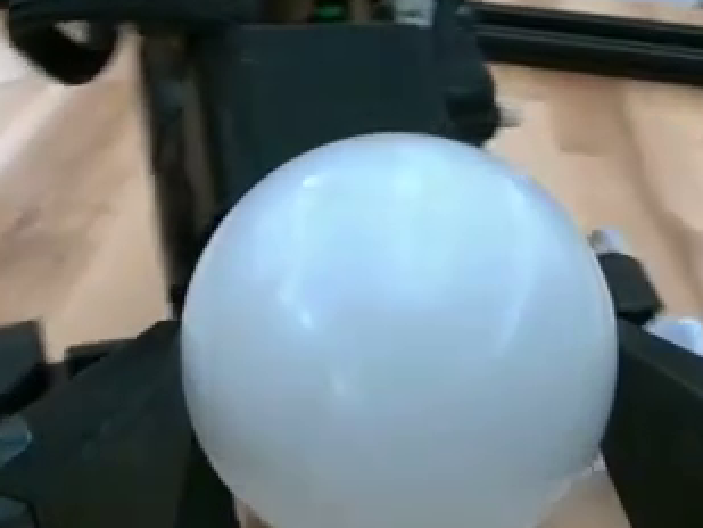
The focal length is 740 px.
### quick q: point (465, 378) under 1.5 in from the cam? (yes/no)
No.

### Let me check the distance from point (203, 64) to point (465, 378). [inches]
3.3 in.

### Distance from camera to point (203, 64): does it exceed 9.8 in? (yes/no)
No.

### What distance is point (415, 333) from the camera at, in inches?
3.3 in.

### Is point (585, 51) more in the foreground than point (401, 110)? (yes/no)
No.

